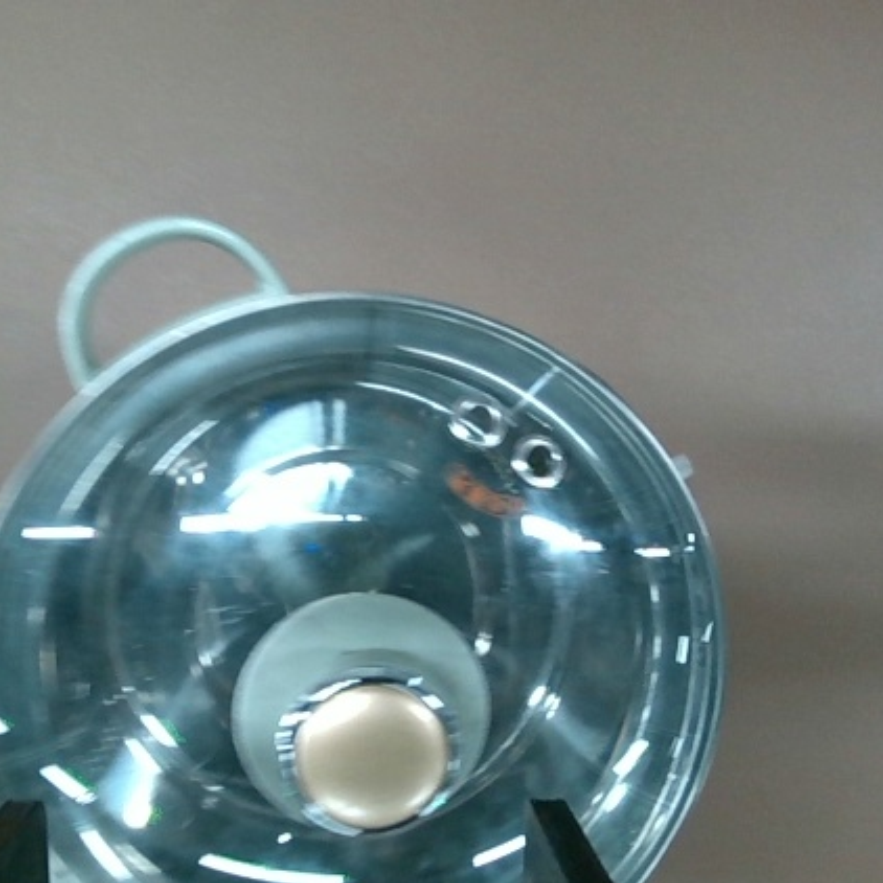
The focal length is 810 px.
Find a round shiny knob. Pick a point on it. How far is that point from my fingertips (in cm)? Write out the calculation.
Where the fingertips would meet: at (288, 817), depth ≈ 16.4 cm
Round shiny knob: at (371, 748), depth ≈ 19.6 cm
Ahead = object depth - fingertip depth = 19.6 - 16.4 = 3.2 cm
Right of the fingertips ≈ 1.8 cm
Down from the fingertips ≈ -0.5 cm
Distance = √(ahead² + right² + down²) = √(3.2² + 1.8² + (-0.5)²) = 3.7 cm
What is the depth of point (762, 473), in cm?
39.3
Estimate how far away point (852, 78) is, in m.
0.371
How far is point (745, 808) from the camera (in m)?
0.415
